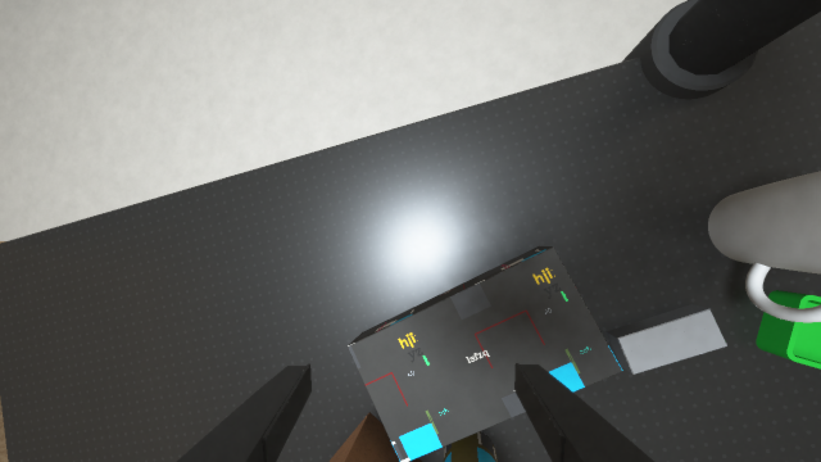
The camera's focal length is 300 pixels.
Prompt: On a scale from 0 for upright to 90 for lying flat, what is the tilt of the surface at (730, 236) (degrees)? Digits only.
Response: 5

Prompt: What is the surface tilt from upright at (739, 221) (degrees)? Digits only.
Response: 5

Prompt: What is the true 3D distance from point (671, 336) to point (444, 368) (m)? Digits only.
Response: 0.207

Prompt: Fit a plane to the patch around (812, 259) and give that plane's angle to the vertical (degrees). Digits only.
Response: 3

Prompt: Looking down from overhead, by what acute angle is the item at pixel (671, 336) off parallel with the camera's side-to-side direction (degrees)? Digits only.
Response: 21

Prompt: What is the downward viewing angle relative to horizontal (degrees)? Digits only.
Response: 81

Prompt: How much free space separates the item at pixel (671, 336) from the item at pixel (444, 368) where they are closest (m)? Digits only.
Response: 0.015

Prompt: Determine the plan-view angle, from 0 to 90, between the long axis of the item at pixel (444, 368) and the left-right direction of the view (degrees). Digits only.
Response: 27

